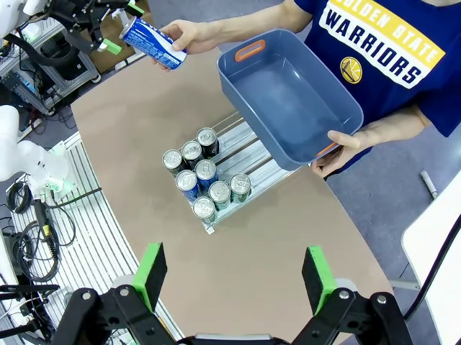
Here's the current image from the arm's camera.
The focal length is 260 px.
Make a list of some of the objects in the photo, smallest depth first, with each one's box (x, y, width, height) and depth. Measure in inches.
black soda can: [162, 150, 27, 26]; 25.4 in
black soda can: [182, 141, 23, 29]; 25.6 in
black soda can: [197, 127, 23, 31]; 26.1 in
metal can rack: [202, 113, 93, 121]; 30.6 in
white table: [0, 132, 184, 208]; 32.8 in
cardboard box: [82, 0, 71, 74]; 70.5 in

